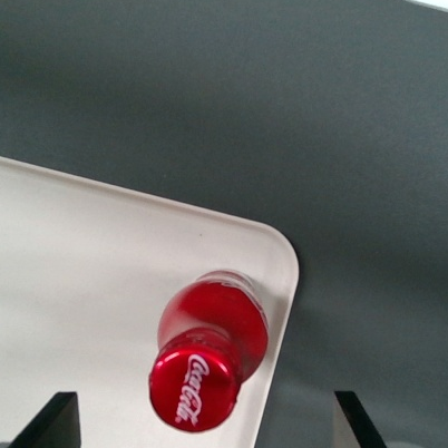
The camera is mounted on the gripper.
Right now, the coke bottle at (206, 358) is 1.2 inches from the gripper tips.
